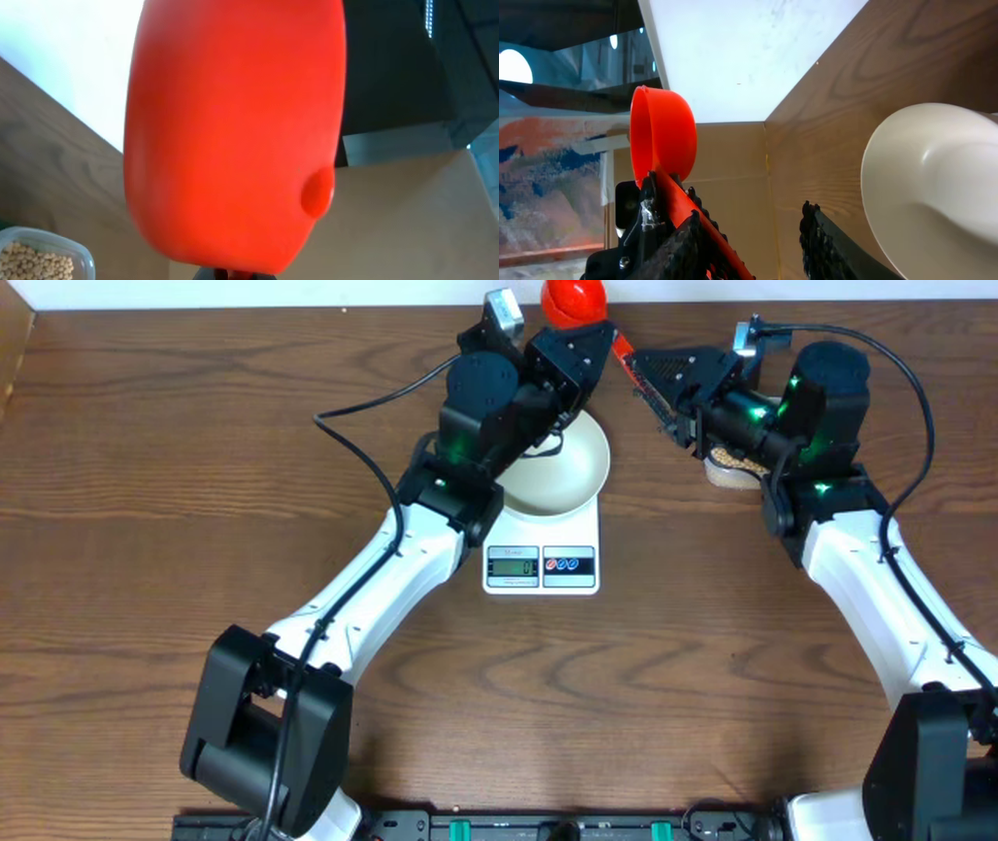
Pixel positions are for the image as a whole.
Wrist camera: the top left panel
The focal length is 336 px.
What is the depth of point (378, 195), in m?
0.770
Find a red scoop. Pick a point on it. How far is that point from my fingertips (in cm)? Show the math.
Where the fingertips would meet: pixel (235, 277), depth ≈ 9.5 cm
Red scoop: pixel (236, 118), depth ≈ 7.4 cm
Ahead = object depth − fingertip depth = 7.4 − 9.5 = -2.1 cm
Right of the fingertips ≈ 0.0 cm
Down from the fingertips ≈ -4.3 cm
Straight-line distance = √(ahead² + right² + down²) = √((-2.1)² + 0.0² + (-4.3)²) = 4.8 cm
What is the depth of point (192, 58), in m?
0.072
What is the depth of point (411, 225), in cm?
73.1
